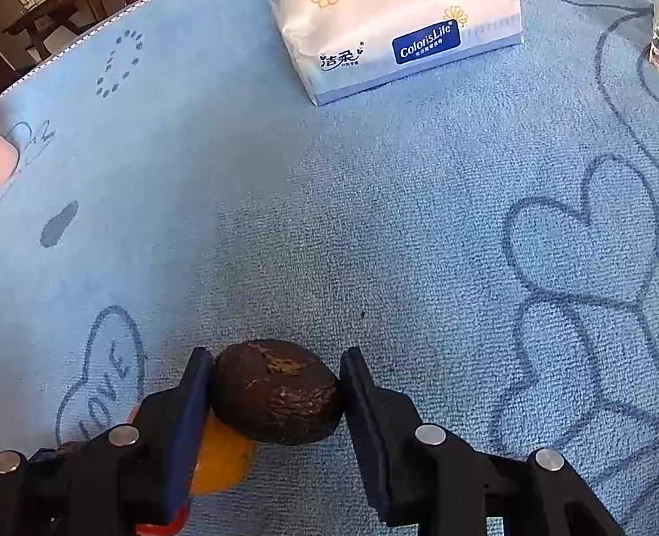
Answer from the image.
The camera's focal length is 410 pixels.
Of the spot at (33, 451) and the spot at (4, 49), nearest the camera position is the spot at (33, 451).
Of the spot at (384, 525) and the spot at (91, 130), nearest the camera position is the spot at (384, 525).
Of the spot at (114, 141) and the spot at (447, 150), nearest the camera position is the spot at (447, 150).
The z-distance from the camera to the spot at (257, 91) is 0.216 m.
